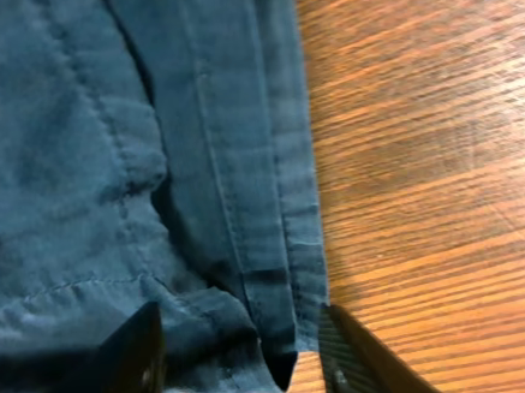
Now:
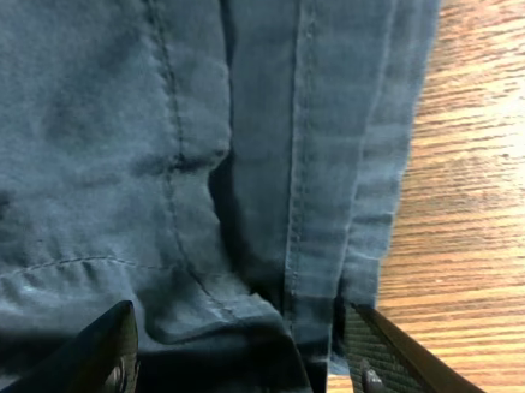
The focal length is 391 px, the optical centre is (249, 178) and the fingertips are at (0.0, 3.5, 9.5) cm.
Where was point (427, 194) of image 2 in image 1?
[345, 183]
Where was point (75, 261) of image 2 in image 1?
[65, 286]
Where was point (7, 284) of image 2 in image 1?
[10, 314]
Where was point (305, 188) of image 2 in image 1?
[233, 194]
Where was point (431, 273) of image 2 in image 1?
[371, 250]
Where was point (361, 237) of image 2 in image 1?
[296, 228]
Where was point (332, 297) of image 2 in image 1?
[287, 284]
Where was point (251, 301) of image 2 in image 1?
[211, 293]
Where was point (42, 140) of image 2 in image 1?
[17, 187]
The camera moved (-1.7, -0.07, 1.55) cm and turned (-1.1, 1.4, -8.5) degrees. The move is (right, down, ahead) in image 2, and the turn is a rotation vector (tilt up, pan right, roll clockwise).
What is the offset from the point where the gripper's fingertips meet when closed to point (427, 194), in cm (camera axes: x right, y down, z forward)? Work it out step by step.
Same point in image 1: (345, 183)
Lens distortion: small
Corrected for the turn = (345, 183) rotated by (1.1, -1.4, 8.5) degrees = (334, 189)
Shift in x = 334 - 427 = -93 px
Pixels from centre = 334 - 249 = 85 px
Depth = (focal length * move right - pixels from centre * move ahead) / shift = (391 * (-1.7) - 85 * 1.55) / (-93) = (-664.7 - 131.75) / (-93) = -796.45 / (-93) = 8.6 cm
Right of the camera = (x - centre x) * depth / focal length = (427 - 249) * 8.6 / 391 = 3.9 cm
Down from the camera = (y - centre y) * depth / focal length = (194 - 178) * 8.6 / 391 = 0.4 cm
From the fingertips = (right, down, depth) - fingertips = (3.9, 0.4, 8.6) - (0.0, 3.5, 9.5) = (3.9, -3.1, -0.9) cm
Between the fingers? no
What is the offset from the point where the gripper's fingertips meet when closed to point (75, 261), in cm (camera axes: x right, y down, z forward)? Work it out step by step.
Same point in image 1: (65, 286)
Lens distortion: small
Corrected for the turn = (65, 286) rotated by (1.1, -1.4, 8.5) degrees = (40, 250)
Shift in x = 40 - 75 = -35 px
Pixels from centre = 40 - 249 = -209 px
Depth = (focal length * move right - pixels from centre * move ahead) / shift = (391 * (-1.7) - (-209) * 1.55) / (-35) = (-664.7 - (-323.95)) / (-35) = -340.75 / (-35) = 9.7 cm
Right of the camera = (x - centre x) * depth / focal length = (75 - 249) * 9.7 / 391 = -4.3 cm
Down from the camera = (y - centre y) * depth / focal length = (261 - 178) * 9.7 / 391 = 2.1 cm
From the fingertips = (right, down, depth) - fingertips = (-4.3, 2.1, 9.7) - (0.0, 3.5, 9.5) = (-4.3, -1.4, 0.2) cm
Between the fingers? maybe
